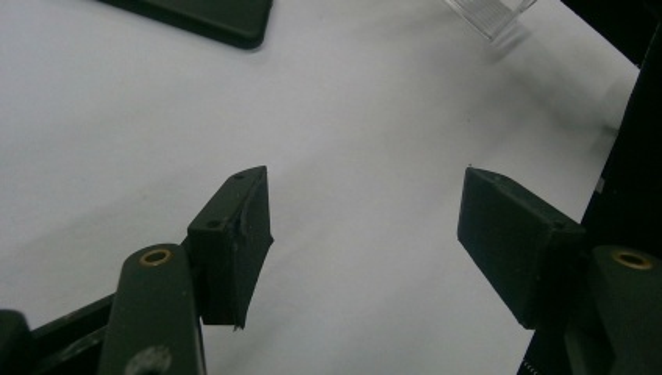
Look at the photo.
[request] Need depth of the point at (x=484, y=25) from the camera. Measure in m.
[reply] Estimated at 0.350 metres.
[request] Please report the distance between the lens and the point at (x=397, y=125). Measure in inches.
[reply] Roughly 9.2 inches.
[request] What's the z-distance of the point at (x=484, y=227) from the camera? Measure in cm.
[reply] Its depth is about 9.0 centimetres.
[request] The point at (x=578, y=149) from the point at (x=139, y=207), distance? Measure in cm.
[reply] About 35.4 centimetres apart.
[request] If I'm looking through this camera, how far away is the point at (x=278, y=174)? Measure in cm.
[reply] That's 18.3 centimetres.
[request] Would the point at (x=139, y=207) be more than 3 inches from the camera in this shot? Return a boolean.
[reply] True
